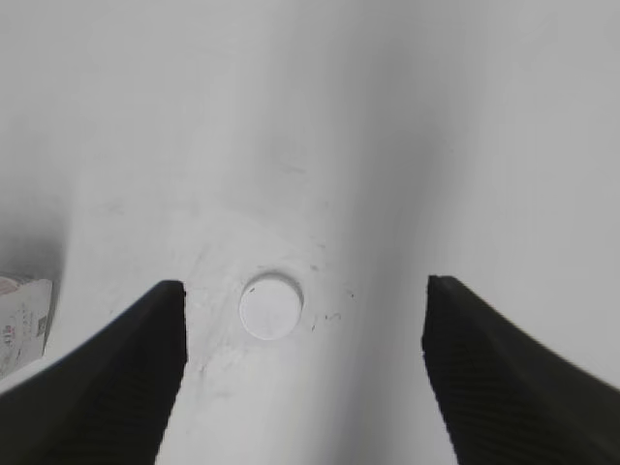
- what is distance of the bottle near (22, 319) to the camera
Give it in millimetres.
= 266
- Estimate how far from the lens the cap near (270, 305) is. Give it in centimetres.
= 30.3
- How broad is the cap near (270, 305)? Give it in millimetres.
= 40
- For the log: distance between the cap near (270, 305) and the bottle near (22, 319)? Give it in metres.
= 0.139
